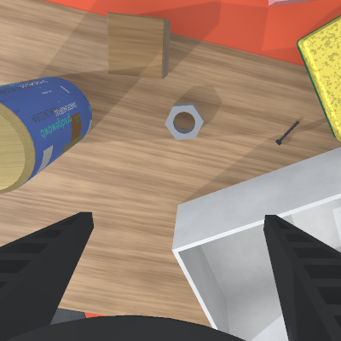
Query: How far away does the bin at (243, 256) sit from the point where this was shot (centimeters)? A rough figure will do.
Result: around 36 centimeters
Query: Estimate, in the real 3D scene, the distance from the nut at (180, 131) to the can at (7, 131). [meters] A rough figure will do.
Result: around 0.15 meters
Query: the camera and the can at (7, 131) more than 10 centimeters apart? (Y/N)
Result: Y
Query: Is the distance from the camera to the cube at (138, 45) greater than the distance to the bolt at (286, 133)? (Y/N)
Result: N
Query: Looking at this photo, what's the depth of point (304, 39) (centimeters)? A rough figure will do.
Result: around 25 centimeters
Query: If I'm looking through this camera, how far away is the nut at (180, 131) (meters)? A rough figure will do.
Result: around 0.30 meters
